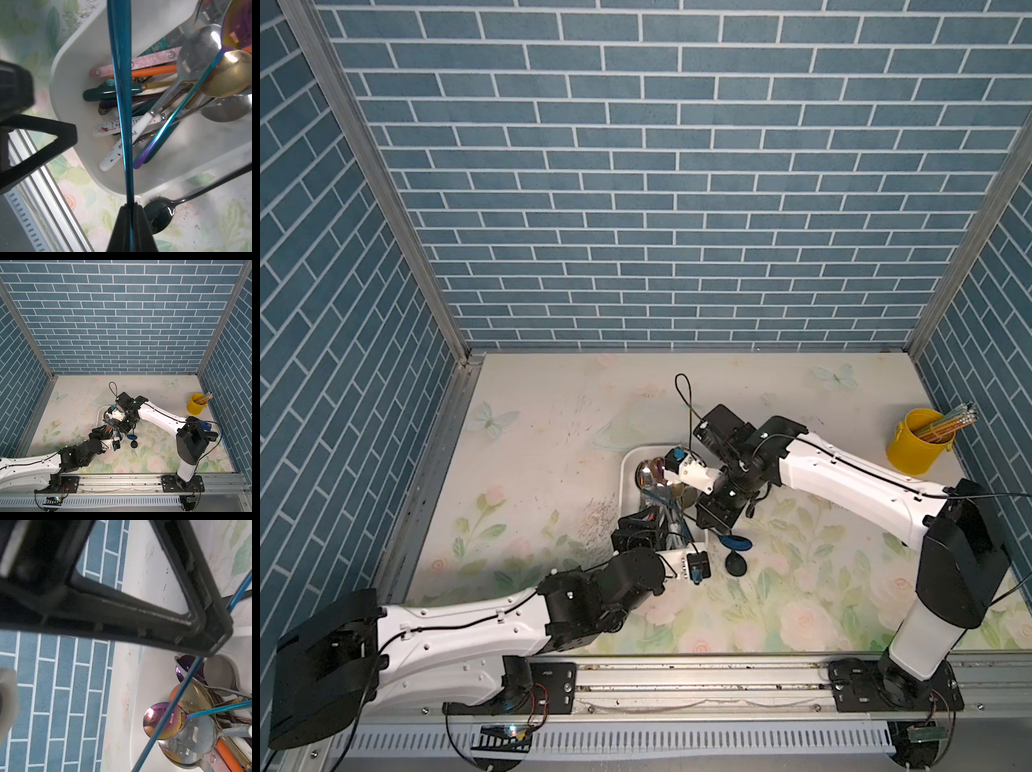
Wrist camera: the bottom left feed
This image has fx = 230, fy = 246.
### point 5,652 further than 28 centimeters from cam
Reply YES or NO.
YES

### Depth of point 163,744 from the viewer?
about 26.3 centimeters

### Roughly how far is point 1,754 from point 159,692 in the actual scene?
about 47.7 centimeters

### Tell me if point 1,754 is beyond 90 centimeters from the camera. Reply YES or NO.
NO

